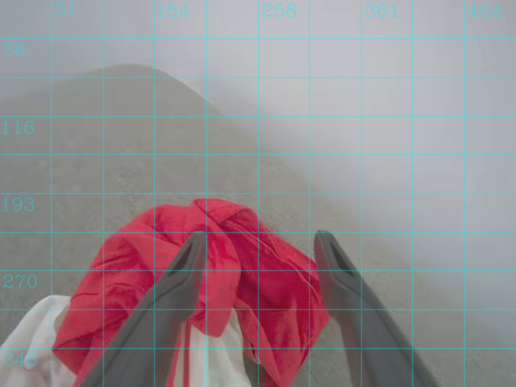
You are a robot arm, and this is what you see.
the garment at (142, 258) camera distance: 0.176m.
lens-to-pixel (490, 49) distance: 0.235m.
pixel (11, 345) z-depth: 0.159m.
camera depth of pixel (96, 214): 0.276m.
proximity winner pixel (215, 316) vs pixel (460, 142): Pixel (215, 316).
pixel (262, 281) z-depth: 0.206m.
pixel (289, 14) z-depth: 0.350m.
